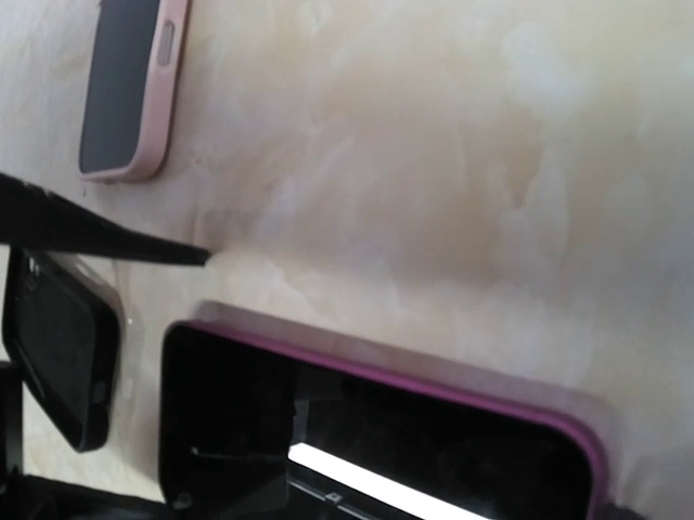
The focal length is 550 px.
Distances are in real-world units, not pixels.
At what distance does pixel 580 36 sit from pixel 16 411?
22.3 centimetres

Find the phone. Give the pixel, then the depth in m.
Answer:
(380, 434), 0.127 m

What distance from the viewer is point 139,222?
22.6 cm

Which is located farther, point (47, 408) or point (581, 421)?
point (47, 408)

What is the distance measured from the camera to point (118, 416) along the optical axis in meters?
0.233

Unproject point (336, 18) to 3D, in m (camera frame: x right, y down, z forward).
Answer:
(-0.001, -0.071, 0.155)

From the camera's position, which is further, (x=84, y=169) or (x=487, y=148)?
(x=84, y=169)

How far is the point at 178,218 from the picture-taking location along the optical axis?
0.674 ft

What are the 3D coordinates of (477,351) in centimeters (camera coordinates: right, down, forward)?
(3.0, 2.0, 12.0)

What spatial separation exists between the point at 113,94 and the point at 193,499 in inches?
6.65

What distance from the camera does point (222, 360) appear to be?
16.9 centimetres

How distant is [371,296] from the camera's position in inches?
5.56

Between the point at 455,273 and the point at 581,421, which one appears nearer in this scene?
the point at 581,421

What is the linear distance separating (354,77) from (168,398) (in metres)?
0.125

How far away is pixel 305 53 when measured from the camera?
0.164 m

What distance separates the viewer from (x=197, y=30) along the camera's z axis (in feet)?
0.677

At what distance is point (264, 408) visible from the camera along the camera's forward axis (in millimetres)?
156

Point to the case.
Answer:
[60, 363]

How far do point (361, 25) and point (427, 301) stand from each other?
0.080 m
